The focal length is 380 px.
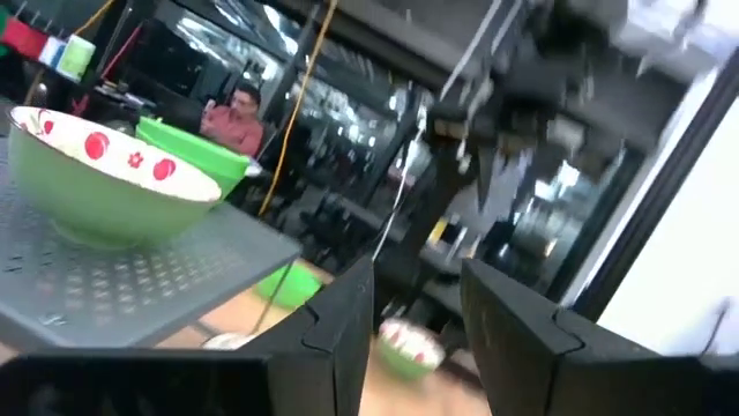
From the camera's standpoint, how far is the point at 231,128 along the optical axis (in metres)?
2.101

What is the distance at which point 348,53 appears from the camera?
2.773 meters

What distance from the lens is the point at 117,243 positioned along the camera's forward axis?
22.9 centimetres

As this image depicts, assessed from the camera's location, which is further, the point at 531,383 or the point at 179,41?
the point at 179,41

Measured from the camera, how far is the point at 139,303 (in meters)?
0.196

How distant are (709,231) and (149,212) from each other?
3.124 ft

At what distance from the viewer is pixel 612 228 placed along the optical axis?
765 millimetres

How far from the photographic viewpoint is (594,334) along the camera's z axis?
0.208ft

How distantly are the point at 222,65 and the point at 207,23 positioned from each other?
0.312 m

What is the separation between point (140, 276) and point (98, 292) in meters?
0.033

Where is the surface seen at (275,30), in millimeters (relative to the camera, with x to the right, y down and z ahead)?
(-718, -1342, 2743)

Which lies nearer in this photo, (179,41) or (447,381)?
(447,381)

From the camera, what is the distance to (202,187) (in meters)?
0.285

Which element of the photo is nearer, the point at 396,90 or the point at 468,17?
the point at 468,17

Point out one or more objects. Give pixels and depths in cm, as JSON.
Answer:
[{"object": "person", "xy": [237, 117], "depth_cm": 210.9}]

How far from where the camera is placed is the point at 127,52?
2384 mm

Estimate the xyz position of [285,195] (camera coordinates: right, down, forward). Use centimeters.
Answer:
(-68.0, -13.1, 293.2)

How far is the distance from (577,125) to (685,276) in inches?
24.50
